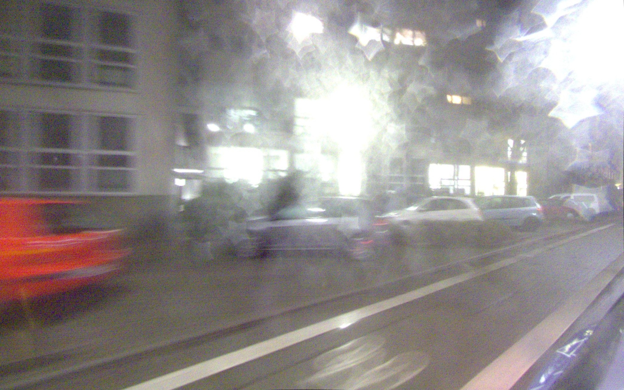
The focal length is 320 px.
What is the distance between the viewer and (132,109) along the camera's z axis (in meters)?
11.9

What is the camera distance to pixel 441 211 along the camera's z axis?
12013 millimetres

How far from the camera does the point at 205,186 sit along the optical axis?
17.0 metres

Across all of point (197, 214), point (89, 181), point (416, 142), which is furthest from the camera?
point (416, 142)

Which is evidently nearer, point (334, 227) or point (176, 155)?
point (334, 227)

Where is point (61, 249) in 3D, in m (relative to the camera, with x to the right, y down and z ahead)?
(-2.86, 0.65, 3.75)

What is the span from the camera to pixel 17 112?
1108cm

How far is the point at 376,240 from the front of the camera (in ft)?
24.3

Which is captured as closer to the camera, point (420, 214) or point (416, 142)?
point (420, 214)

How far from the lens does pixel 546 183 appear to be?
3776cm

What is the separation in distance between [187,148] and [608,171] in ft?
290

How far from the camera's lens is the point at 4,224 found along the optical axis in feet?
11.5

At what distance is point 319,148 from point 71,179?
14.6 m

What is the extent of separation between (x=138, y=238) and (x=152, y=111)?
18.1 feet

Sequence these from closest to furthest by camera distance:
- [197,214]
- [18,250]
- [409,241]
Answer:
[18,250]
[409,241]
[197,214]

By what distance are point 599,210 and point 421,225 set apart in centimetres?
2266

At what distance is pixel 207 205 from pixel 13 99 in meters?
7.42

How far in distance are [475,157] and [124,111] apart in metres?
28.9

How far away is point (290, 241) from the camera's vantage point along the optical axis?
7581 millimetres

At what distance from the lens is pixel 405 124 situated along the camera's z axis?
2414 centimetres

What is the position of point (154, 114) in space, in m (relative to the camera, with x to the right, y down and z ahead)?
(-6.43, -3.09, 13.50)

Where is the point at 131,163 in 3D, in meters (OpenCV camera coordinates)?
(-6.51, -0.99, 11.93)

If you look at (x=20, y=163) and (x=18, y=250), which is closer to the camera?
(x=18, y=250)
